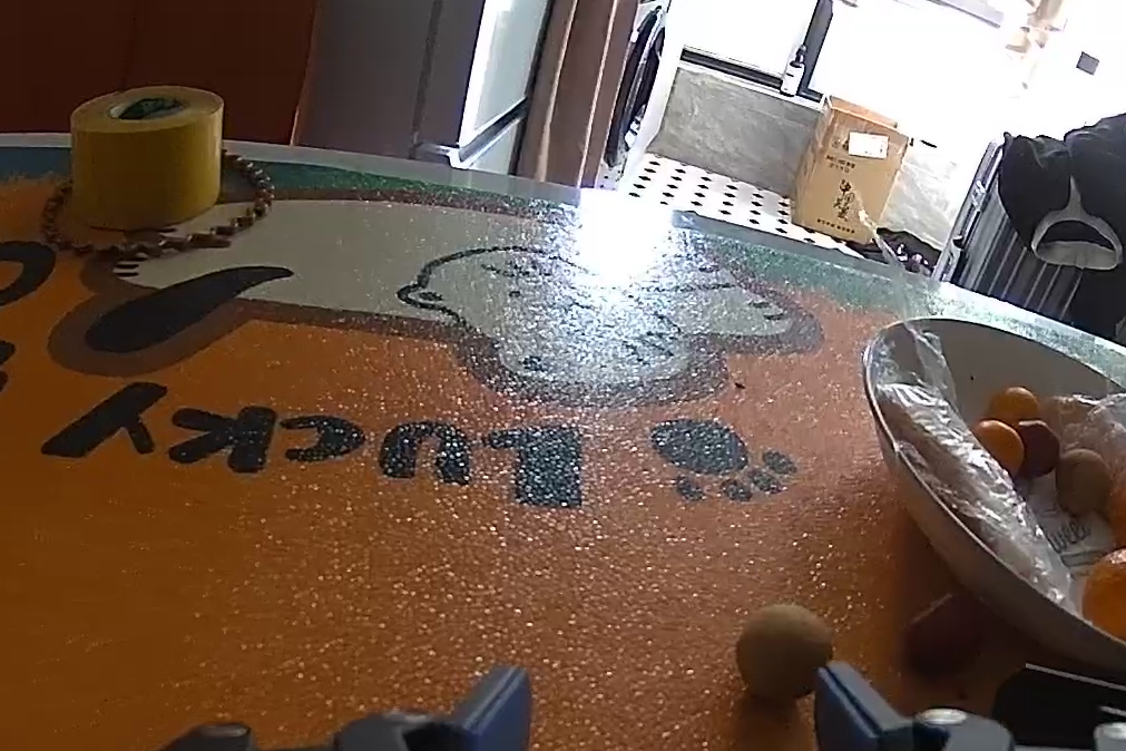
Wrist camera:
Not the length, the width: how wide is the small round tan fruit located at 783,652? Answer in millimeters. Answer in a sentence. The small round tan fruit located at 783,652 is roughly 25mm across.
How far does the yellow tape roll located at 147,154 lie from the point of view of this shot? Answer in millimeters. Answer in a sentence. The distance from the camera to the yellow tape roll located at 147,154 is 293mm.
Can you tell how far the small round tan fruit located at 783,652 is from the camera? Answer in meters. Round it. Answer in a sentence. The estimated depth of the small round tan fruit located at 783,652 from the camera is 0.21m.
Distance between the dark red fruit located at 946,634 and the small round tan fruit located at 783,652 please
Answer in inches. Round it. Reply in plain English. Straight-line distance, the dark red fruit located at 946,634 to the small round tan fruit located at 783,652: 2in.
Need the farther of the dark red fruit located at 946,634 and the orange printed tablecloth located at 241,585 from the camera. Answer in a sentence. Between the dark red fruit located at 946,634 and the orange printed tablecloth located at 241,585, the more distant from the lens is the dark red fruit.
